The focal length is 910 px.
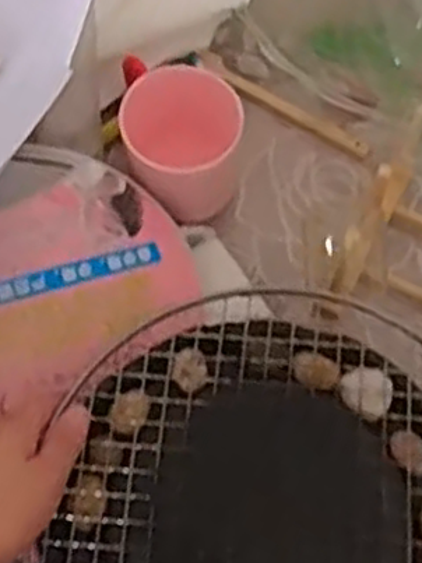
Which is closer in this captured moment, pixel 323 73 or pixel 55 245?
pixel 55 245

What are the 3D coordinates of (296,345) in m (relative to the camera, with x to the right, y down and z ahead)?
(0.052, 0.039, 0.544)

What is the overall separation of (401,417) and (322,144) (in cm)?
26.5

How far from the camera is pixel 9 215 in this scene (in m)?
0.577

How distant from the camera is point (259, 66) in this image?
29.40 inches

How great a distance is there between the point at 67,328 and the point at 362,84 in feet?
1.054

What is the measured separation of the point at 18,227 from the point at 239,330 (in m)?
0.157

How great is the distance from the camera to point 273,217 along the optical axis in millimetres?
681

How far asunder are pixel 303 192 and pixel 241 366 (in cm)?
20.2

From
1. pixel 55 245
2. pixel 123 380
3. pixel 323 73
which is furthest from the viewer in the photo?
pixel 323 73

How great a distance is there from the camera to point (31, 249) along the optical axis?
589mm

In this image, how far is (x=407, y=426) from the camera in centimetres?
52.5

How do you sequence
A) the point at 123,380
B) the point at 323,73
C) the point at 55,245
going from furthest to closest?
the point at 323,73, the point at 55,245, the point at 123,380

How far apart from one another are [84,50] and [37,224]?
124mm

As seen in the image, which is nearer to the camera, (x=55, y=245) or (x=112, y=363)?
(x=112, y=363)

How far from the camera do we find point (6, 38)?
1.981 ft

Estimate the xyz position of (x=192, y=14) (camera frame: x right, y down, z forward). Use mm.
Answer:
(-14, -198, 675)

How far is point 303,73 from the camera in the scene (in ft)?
2.383

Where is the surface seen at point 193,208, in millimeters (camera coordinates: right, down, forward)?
(-13, -53, 661)

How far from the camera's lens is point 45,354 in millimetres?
569

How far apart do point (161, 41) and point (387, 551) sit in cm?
39.4

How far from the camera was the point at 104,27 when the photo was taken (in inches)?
25.60
